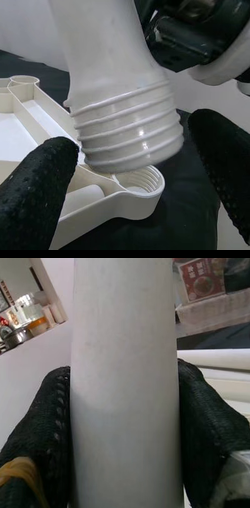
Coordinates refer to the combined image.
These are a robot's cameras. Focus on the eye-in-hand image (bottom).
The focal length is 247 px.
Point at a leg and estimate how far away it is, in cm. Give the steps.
Location: (124, 377)
Edge pixels: (71, 373), (176, 369)
Apparent size = sqrt((176 - 71)^2 + (373 - 369)^2) = 105 px
True size ≈ 3.0 cm
Depth = focal length * true size / apparent size = 247 * 3.0 / 105 = 7.1 cm
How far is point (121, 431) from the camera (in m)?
0.067
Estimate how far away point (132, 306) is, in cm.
6.7
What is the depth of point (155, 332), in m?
0.066
